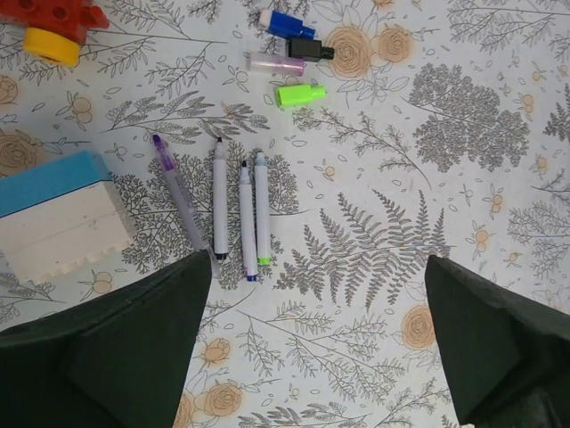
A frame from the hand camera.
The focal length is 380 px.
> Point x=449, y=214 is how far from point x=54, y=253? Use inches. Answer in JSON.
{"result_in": 11.5}
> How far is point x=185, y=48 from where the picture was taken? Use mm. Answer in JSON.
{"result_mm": 271}
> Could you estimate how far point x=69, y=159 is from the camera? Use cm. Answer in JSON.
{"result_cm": 23.3}
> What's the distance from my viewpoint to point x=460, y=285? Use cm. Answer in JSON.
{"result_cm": 10.8}
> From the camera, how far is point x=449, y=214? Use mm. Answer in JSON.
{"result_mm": 322}
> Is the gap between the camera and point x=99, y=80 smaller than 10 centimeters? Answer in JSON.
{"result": false}
